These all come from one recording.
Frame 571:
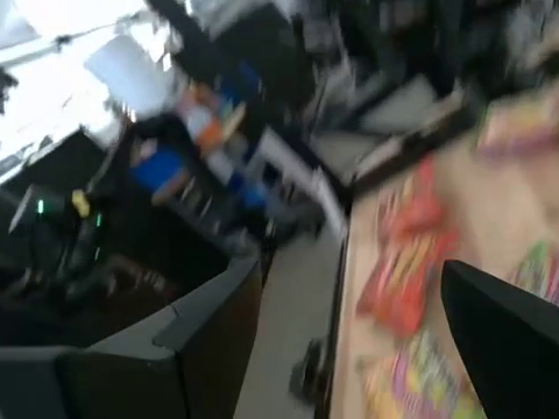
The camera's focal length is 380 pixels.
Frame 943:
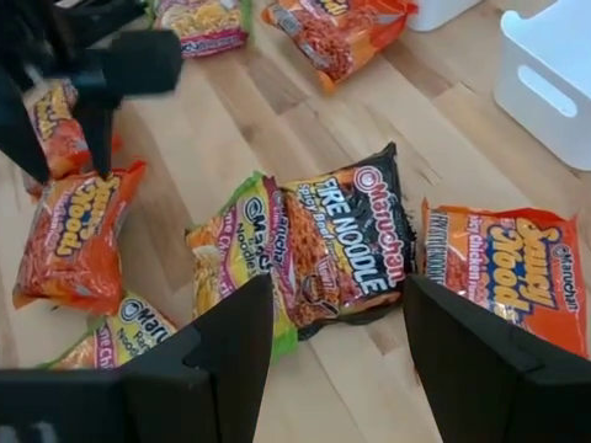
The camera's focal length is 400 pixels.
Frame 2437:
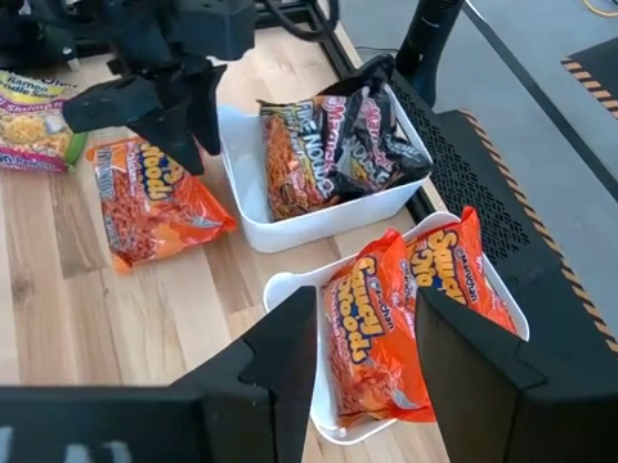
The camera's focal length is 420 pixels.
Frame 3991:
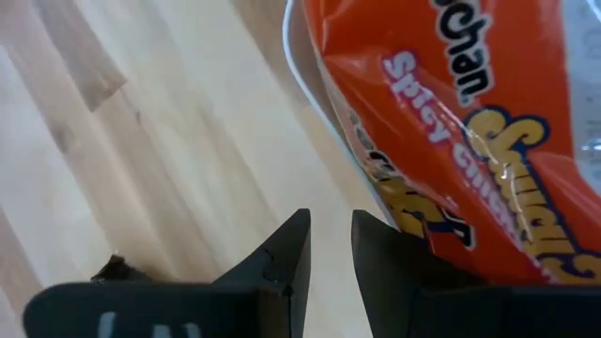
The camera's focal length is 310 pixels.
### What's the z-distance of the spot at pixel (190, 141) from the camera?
0.186 meters

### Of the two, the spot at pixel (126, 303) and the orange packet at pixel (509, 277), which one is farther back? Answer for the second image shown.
the spot at pixel (126, 303)

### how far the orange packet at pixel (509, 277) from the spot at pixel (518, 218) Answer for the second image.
0.054 meters

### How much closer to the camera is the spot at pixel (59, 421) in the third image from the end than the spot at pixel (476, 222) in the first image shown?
0.459 meters

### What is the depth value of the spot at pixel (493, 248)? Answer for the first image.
0.445 meters

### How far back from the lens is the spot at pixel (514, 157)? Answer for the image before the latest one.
1.627 meters

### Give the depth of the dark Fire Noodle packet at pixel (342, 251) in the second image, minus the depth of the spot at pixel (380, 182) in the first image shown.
-0.470 meters

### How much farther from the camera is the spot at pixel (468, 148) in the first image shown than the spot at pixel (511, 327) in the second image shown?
0.550 meters

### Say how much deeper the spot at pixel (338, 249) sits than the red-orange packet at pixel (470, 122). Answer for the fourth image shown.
0.113 meters

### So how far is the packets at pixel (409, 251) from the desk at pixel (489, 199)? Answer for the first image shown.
0.137 meters

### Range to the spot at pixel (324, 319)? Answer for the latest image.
0.178 meters

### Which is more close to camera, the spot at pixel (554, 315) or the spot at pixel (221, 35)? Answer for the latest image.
the spot at pixel (554, 315)

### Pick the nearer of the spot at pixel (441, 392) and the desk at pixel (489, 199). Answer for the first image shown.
the spot at pixel (441, 392)

